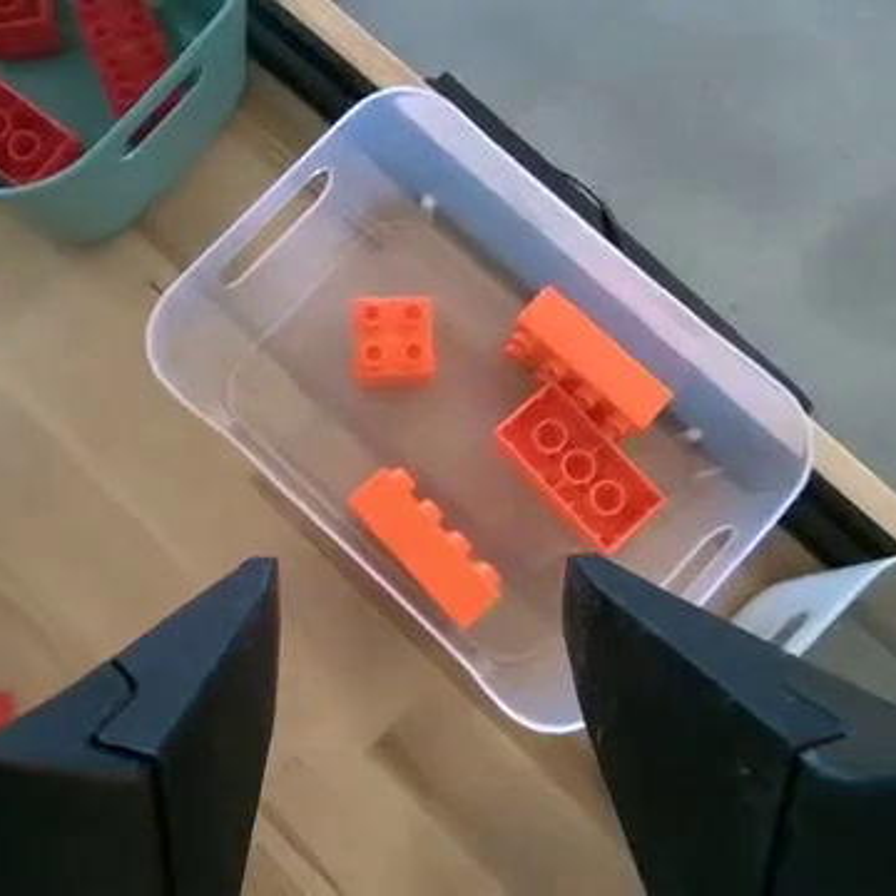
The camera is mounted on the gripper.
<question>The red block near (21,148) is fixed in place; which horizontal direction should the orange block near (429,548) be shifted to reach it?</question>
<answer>Left</answer>
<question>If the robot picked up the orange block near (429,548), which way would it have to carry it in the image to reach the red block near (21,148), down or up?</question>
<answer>Up</answer>
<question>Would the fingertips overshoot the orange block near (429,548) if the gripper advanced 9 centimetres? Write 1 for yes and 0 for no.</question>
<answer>0</answer>
